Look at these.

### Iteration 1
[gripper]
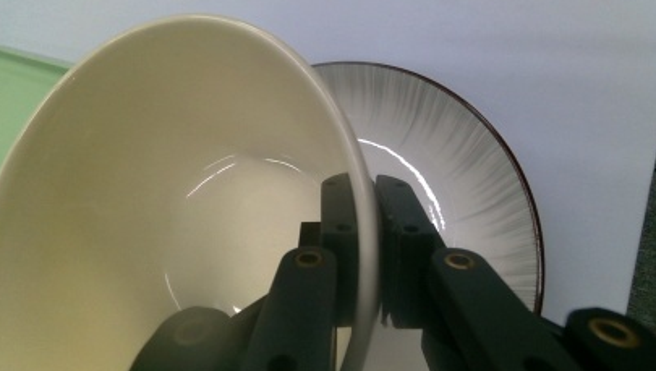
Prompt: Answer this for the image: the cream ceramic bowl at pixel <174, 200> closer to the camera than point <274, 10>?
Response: yes

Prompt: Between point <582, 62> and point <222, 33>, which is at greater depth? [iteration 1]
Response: point <582, 62>


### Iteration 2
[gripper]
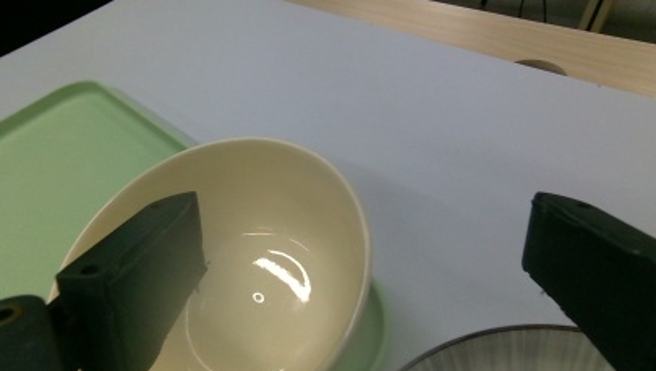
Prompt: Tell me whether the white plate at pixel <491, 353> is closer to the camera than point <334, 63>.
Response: yes

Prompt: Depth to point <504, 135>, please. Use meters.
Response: 0.230

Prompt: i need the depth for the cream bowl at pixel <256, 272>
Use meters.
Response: 0.191

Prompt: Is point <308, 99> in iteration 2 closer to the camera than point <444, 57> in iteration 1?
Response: no

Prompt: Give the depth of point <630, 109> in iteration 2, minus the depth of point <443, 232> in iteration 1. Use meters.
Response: 0.069

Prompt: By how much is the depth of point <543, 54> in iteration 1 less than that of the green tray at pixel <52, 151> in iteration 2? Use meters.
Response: 0.111

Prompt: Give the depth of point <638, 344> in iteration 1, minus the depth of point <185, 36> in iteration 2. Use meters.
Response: -0.341

